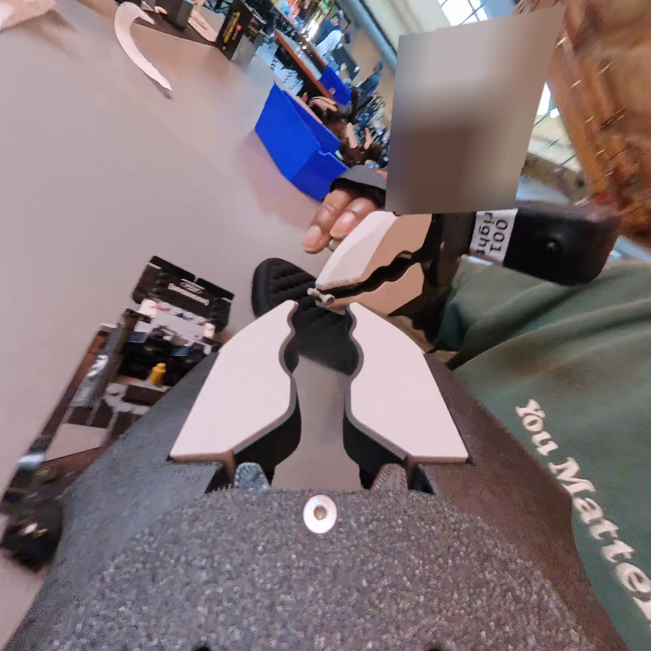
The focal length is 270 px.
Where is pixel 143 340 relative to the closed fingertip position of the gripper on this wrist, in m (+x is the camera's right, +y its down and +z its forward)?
(-0.105, 0.018, 0.016)

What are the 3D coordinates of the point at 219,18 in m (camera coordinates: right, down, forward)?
(-0.417, -1.206, 1.072)

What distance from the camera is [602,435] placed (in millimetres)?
192

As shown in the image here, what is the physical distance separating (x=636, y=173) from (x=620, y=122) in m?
0.84

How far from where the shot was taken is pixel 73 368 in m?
0.15

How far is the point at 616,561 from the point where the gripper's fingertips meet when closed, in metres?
0.22

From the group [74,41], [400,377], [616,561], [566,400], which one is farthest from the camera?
[74,41]

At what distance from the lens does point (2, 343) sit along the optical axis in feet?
0.46

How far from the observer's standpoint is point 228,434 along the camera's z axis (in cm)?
6.7

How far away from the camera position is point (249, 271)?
0.31m

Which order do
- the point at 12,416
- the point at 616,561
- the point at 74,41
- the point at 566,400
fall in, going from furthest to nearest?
the point at 74,41 → the point at 566,400 → the point at 616,561 → the point at 12,416

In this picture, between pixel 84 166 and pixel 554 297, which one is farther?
pixel 554 297

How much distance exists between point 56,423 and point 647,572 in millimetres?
318

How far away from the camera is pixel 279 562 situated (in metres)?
0.04

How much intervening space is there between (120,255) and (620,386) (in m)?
0.40

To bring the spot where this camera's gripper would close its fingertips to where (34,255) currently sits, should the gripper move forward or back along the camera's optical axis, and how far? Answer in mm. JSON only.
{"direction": "forward", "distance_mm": 27}

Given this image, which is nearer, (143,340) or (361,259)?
(361,259)

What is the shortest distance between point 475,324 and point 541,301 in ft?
0.22

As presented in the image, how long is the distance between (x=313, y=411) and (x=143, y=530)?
0.22 m

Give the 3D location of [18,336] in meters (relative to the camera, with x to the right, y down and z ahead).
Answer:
(-0.163, 0.006, 0.145)

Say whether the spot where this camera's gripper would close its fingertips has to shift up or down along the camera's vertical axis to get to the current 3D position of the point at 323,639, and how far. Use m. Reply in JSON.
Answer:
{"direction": "down", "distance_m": 0.051}

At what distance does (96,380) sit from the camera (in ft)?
0.45

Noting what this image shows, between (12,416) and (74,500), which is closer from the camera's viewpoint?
(74,500)

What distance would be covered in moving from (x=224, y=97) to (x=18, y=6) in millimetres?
376

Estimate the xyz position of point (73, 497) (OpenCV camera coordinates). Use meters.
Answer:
(-0.099, 0.068, 0.108)

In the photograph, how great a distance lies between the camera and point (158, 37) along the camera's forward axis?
1.707 feet

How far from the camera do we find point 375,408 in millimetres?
74
